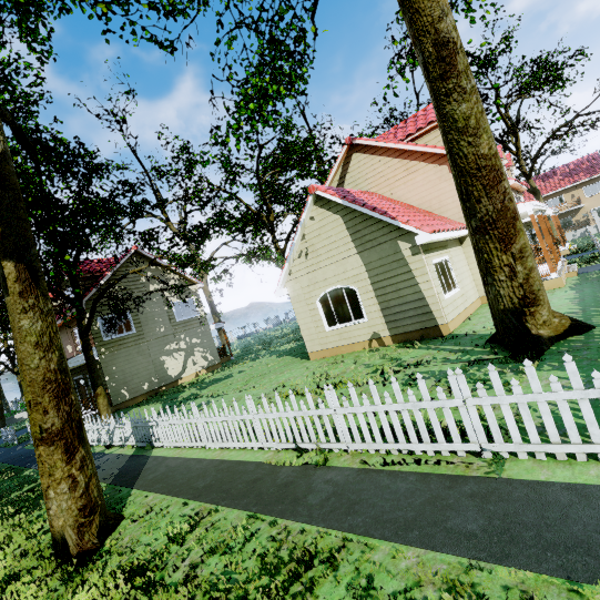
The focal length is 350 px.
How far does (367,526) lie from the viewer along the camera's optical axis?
3.96 meters

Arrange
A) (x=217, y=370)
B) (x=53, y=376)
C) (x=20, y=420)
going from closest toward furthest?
(x=53, y=376), (x=217, y=370), (x=20, y=420)

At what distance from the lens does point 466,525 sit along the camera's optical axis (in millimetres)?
3575

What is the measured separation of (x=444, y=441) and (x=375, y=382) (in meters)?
4.13

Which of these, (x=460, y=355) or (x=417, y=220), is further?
(x=417, y=220)

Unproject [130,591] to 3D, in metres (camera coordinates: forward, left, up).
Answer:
(4.10, 1.99, -3.41)

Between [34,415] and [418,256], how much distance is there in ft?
36.0

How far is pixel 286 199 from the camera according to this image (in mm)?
32160

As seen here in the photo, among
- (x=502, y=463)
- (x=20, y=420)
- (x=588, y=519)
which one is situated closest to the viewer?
(x=588, y=519)

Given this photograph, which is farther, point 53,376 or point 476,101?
point 476,101

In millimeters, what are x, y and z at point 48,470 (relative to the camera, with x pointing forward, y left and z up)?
(5232, 3839, -2597)

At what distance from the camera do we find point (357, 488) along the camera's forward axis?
4.74m

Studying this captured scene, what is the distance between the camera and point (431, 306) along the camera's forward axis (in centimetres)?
1210

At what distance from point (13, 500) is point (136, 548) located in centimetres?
703

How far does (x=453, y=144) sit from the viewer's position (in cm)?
787

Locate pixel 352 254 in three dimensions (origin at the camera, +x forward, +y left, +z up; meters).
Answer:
(13.48, -1.93, 1.72)

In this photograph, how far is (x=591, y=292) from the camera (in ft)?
38.9

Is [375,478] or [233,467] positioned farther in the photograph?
[233,467]

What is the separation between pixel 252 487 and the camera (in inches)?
222

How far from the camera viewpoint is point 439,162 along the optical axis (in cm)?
1576

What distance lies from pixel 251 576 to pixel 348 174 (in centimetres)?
1756

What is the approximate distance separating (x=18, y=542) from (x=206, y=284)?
41.3 m

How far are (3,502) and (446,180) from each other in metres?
19.0
